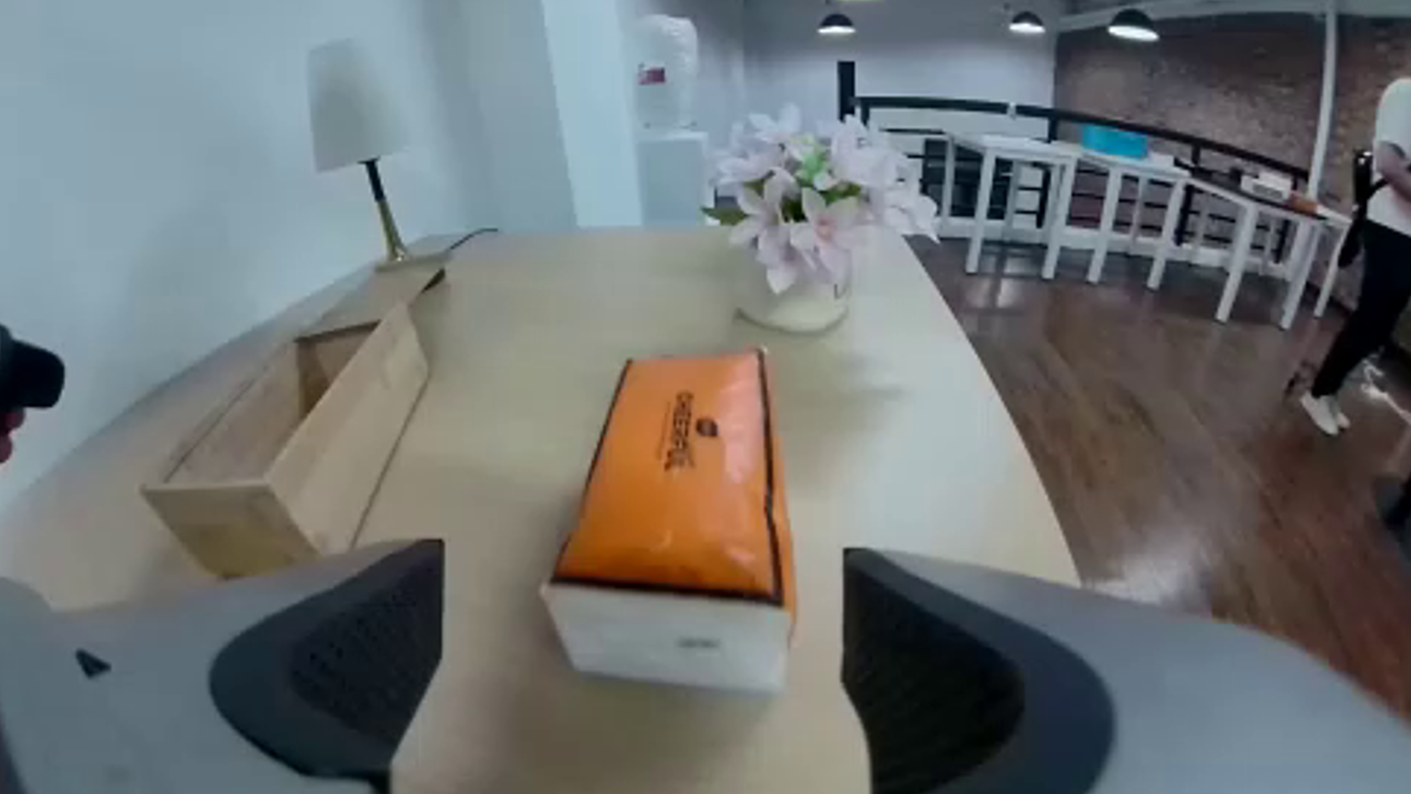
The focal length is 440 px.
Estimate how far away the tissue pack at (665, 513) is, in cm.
16.3
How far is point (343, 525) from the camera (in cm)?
22.9
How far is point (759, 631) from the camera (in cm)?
13.3
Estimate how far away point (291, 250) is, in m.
0.665
